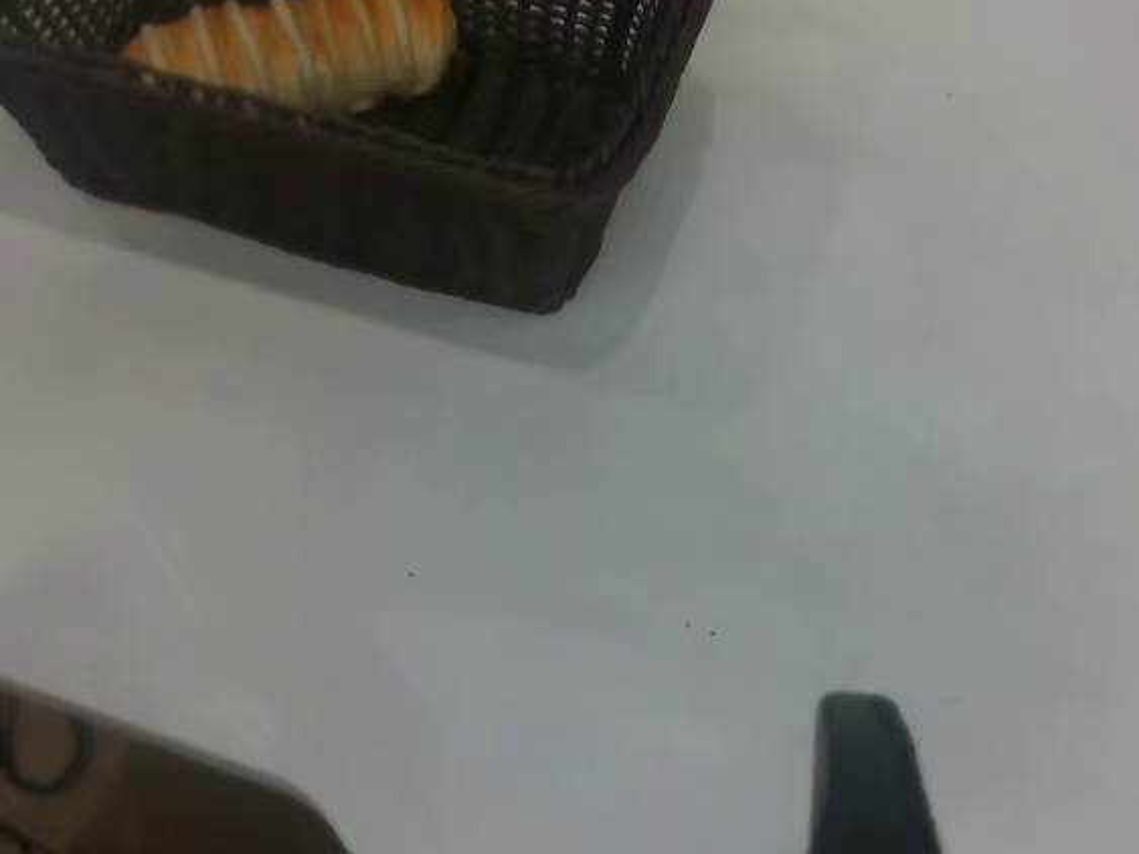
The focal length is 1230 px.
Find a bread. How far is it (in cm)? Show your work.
Position in the image: (306, 43)
Endpoints: (124, 47), (454, 47)
Apparent span = 454 − 124 = 330 px
True span ≈ 14.0 cm
Depth = focal length × true span / apparent span = 1230 × 14.0 / 330 = 52.2 cm
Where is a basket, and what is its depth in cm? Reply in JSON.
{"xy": [342, 193], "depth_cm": 47.3}
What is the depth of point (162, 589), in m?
0.46
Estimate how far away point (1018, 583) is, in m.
0.49
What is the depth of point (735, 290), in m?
0.55
